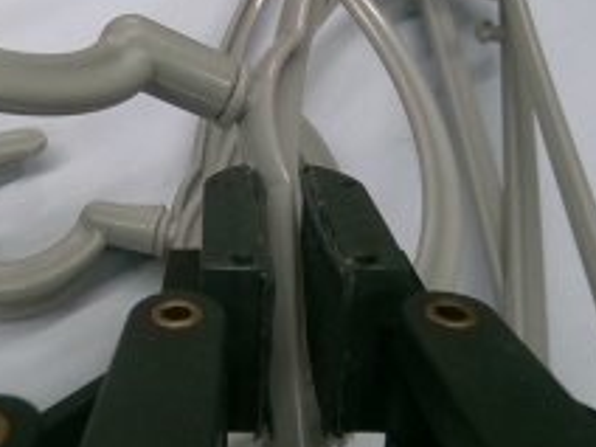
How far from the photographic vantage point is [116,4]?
24.4cm

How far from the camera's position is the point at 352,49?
254 millimetres

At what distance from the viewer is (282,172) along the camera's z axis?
94 mm

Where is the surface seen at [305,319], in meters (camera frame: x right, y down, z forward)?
(0.001, 0.013, 0.085)

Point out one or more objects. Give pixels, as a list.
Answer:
- top grey hanger (296,85)

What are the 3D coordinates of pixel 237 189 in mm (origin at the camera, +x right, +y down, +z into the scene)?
(-9, -5, 88)

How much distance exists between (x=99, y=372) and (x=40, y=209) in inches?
2.32

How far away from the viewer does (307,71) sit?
0.24m

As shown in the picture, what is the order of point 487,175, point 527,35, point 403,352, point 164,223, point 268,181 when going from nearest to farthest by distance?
1. point 403,352
2. point 268,181
3. point 164,223
4. point 487,175
5. point 527,35

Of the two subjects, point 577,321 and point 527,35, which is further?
point 527,35

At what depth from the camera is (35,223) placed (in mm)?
191

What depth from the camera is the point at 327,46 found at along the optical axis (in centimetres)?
25.2

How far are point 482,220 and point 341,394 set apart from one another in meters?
0.15

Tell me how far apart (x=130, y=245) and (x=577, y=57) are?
0.684 feet

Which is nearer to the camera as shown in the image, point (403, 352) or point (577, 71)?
point (403, 352)

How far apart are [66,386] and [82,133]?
0.09 meters

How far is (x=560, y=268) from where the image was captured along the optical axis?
219mm

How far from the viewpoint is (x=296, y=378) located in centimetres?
8.2
